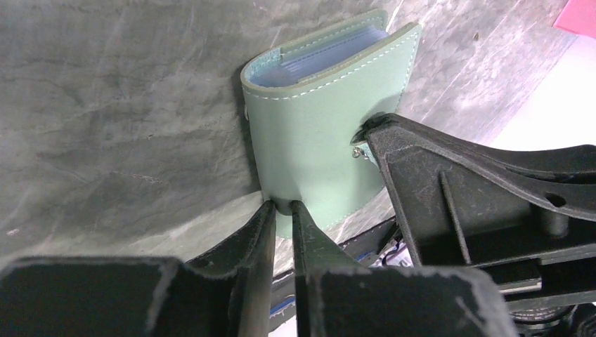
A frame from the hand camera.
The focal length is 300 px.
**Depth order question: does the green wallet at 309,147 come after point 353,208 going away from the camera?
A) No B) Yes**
A) No

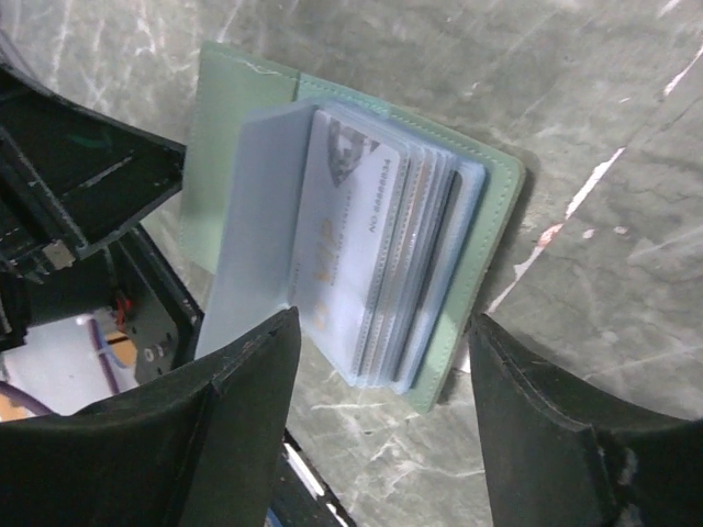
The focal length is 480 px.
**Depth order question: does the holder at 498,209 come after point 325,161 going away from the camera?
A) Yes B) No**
B) No

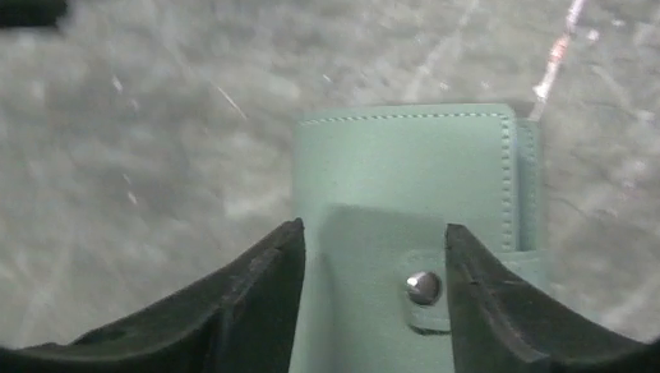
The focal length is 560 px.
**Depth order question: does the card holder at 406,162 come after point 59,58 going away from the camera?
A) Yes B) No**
B) No

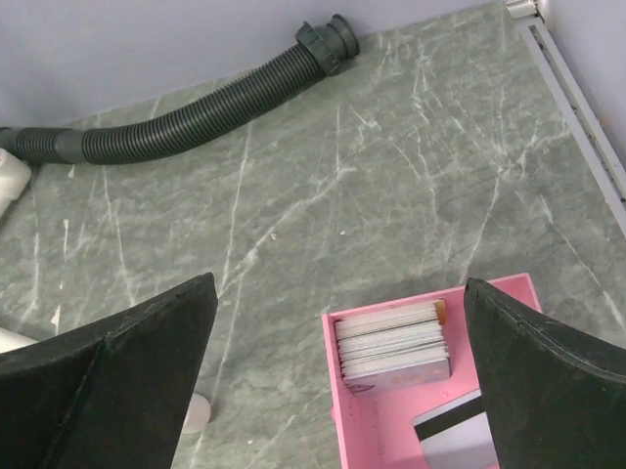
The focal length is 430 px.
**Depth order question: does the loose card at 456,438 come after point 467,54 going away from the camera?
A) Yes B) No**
B) No

